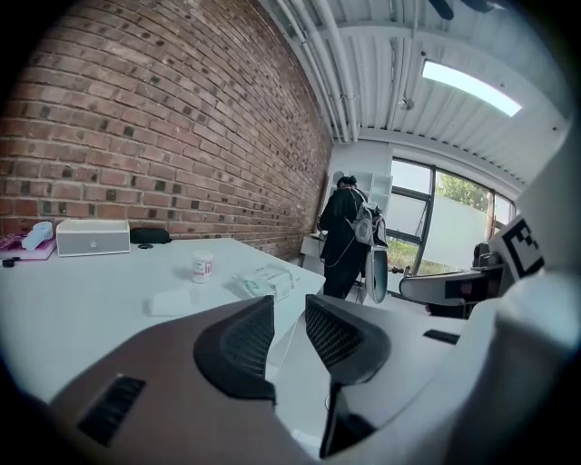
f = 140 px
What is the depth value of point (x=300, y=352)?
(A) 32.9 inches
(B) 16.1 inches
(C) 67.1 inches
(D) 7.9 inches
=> (A)
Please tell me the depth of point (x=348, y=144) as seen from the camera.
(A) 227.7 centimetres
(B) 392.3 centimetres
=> (A)
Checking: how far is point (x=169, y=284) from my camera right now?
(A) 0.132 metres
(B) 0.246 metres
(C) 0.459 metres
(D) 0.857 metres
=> (B)
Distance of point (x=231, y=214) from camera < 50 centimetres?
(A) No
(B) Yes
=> (A)
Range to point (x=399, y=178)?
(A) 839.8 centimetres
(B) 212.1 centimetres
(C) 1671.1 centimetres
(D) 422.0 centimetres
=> (B)
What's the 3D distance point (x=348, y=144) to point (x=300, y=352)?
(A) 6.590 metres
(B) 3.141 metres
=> (B)
